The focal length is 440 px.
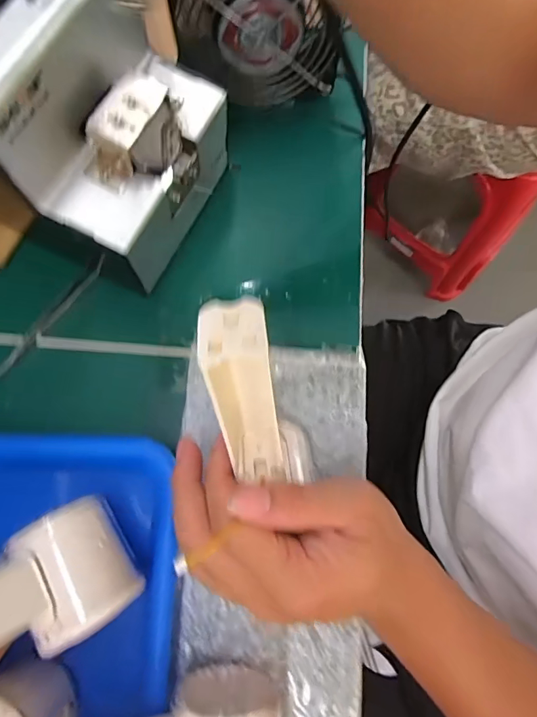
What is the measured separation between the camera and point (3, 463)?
0.925 ft

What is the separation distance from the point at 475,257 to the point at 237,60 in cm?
80.0

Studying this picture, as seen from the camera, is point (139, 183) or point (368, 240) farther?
point (368, 240)

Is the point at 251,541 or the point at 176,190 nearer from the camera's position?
the point at 251,541

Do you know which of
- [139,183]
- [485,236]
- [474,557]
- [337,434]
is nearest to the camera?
[139,183]

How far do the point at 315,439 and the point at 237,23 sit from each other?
0.28 m

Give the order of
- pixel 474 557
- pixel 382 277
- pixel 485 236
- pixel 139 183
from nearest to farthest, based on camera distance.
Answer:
pixel 139 183, pixel 474 557, pixel 485 236, pixel 382 277

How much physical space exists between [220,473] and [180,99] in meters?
0.22

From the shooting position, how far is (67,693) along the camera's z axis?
0.849 feet

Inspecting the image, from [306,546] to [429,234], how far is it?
1085mm

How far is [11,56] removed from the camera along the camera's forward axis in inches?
7.21

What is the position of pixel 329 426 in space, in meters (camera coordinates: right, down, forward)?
(0.041, 0.045, 0.302)

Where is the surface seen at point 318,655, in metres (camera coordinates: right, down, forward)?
(0.030, 0.177, 0.275)

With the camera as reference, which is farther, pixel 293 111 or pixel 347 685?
pixel 293 111

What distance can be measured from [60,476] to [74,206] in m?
0.17

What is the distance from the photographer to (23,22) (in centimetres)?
19.0

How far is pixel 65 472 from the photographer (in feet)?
0.94

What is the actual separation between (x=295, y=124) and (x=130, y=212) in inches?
6.97

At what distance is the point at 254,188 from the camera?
35.4 cm

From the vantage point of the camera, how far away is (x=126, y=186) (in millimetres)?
252

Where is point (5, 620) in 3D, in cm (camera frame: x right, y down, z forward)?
(-12.2, 12.0, 21.3)

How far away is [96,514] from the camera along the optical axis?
0.26 meters

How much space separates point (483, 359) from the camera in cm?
39.0
